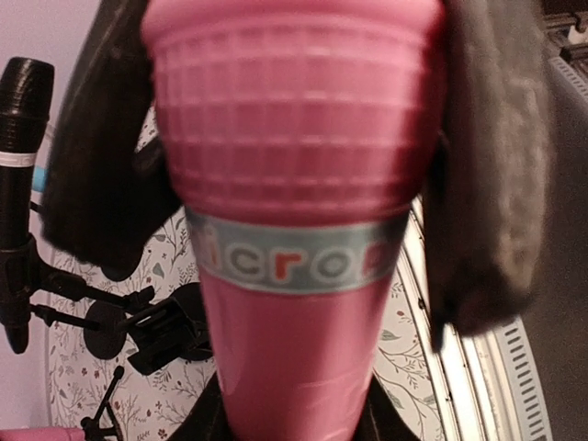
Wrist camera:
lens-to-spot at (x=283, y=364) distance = 5.0 cm
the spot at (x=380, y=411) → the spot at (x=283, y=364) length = 3.3 cm
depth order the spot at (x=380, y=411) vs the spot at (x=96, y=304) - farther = The spot at (x=96, y=304)
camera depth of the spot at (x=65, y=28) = 49.2 cm
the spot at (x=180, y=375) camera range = 39.4 cm
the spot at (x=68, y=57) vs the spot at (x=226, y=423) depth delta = 49.1 cm
